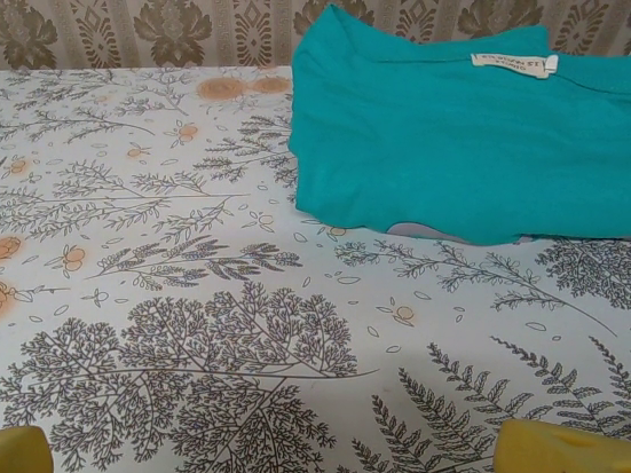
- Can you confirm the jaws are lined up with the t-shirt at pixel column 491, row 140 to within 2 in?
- no
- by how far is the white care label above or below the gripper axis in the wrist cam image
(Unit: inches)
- 3 in up
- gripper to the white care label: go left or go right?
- right
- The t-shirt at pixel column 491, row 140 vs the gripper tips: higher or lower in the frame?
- higher
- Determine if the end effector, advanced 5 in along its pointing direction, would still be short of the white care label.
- yes
